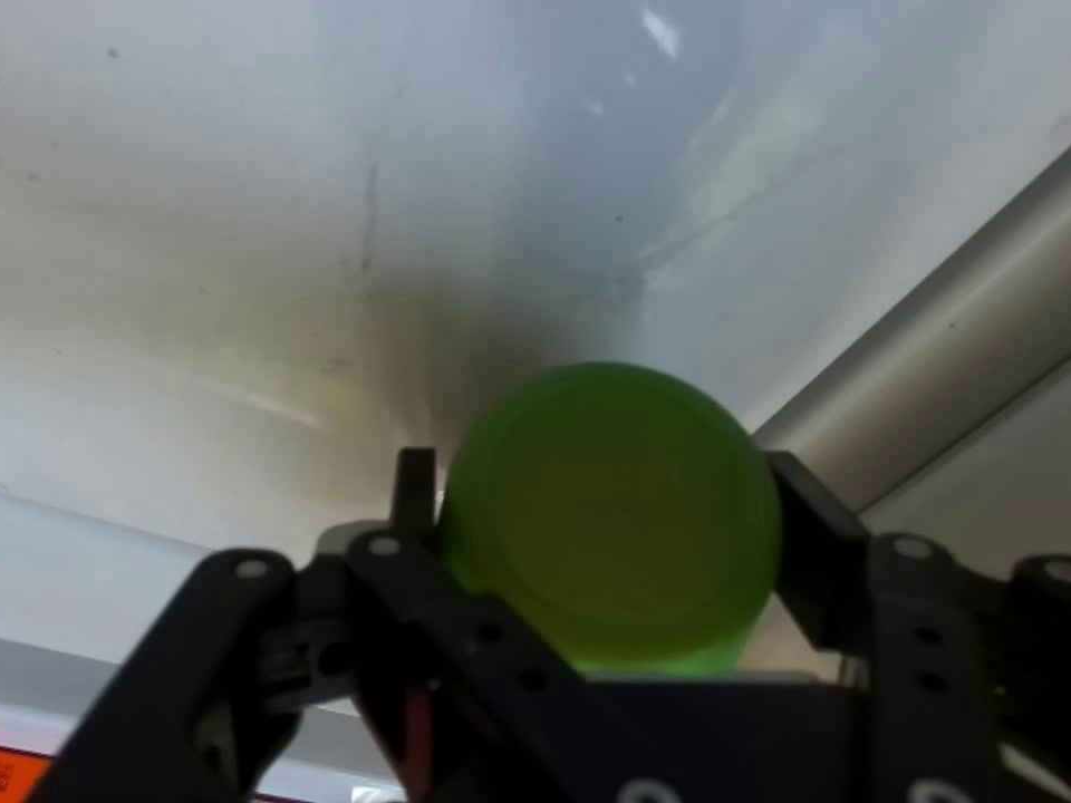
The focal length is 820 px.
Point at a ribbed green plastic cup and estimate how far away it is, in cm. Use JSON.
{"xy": [609, 516], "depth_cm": 13.9}
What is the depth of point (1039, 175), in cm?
17.0
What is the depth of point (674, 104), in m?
0.160
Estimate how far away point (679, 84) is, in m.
0.157
